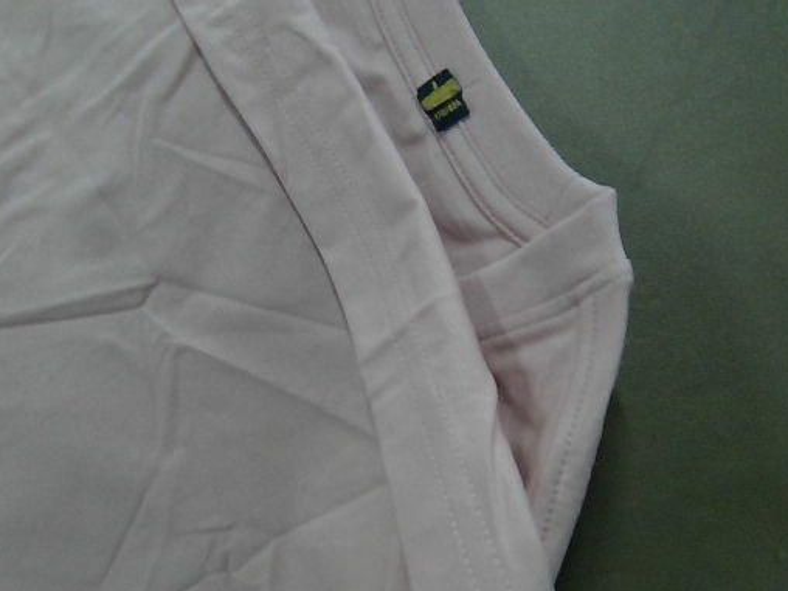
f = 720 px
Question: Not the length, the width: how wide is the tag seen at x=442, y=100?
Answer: 1.3 cm

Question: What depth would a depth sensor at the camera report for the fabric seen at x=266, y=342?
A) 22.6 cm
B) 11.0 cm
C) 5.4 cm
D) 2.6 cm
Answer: A

